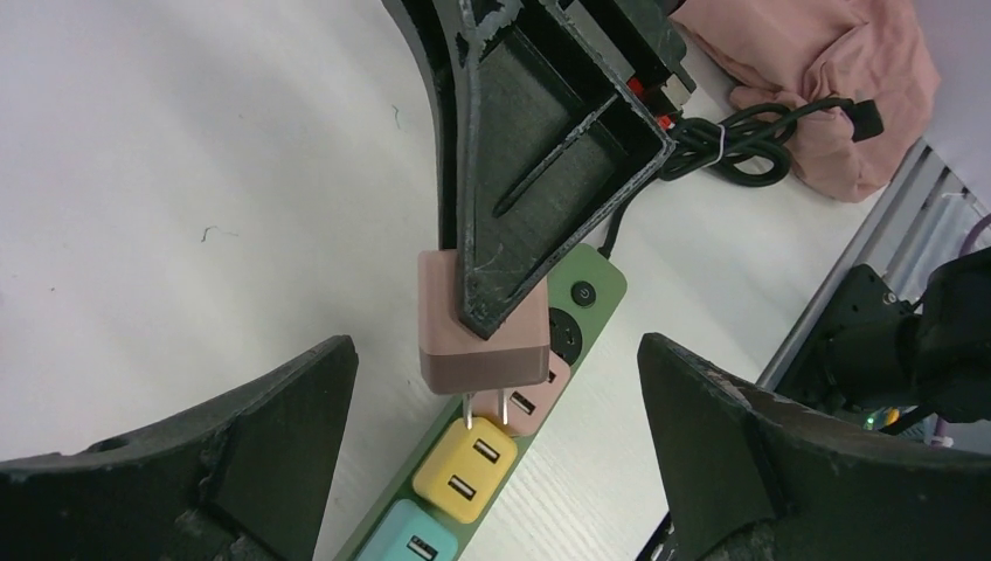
What lateral offset do the fingertips have to make up to be aligned with the green power strip at pixel [583, 265] (millimetres)? Answer in JSON. Positive means left.
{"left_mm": -52}
What distance along the pointing axis separates the jaws from the green power strip at pixel [583, 265] (millimetres)? Answer in JSON.
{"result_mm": 125}
